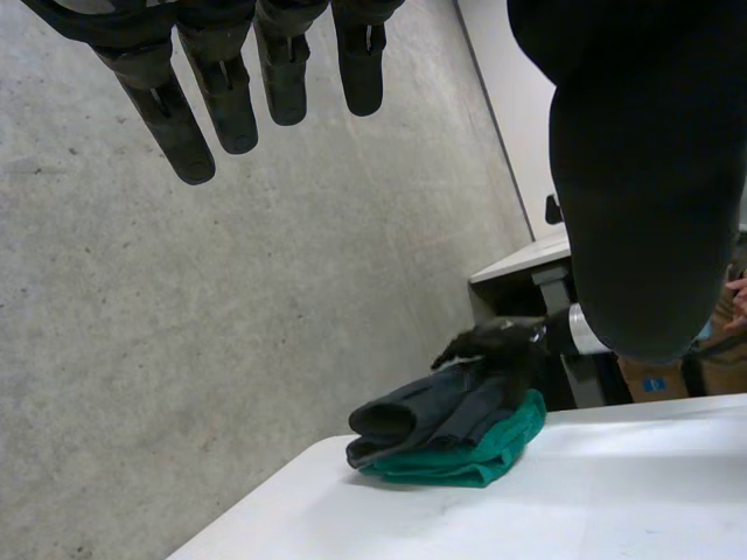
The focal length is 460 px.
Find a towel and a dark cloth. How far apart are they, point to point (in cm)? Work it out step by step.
Towel: pixel (465, 466), depth ≈ 53.7 cm
Dark cloth: pixel (447, 408), depth ≈ 56.9 cm
Gap across the image ≈ 6.1 cm
Depth gap = 56.9 − 53.7 = 3.2 cm
Distance = √(gap across the image² + depth gap²) = √(6.1² + 3.2²) = 6.9 cm
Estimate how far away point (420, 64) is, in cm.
185.8
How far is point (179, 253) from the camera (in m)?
0.769
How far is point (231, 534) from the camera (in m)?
0.631
